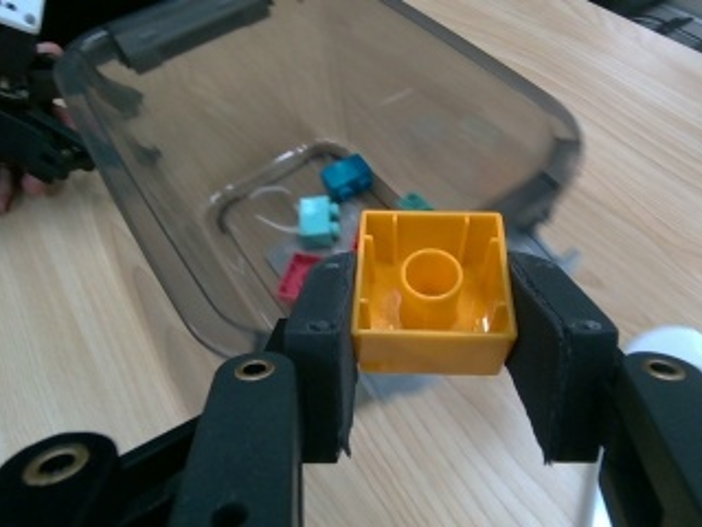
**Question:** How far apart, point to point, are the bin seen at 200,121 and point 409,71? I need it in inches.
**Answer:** 5.8

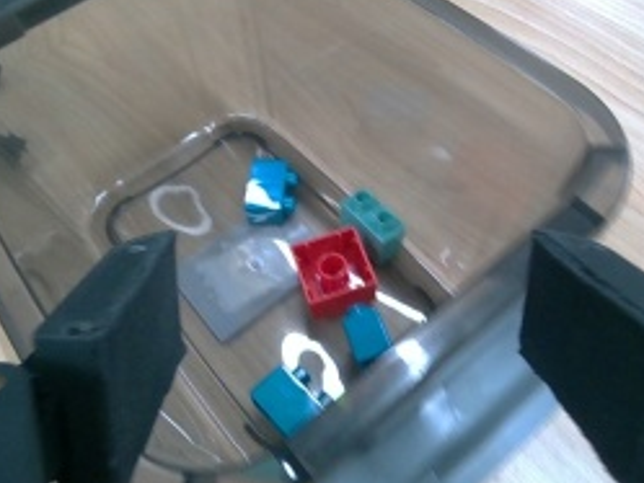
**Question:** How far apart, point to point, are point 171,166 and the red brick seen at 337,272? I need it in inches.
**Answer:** 5.0

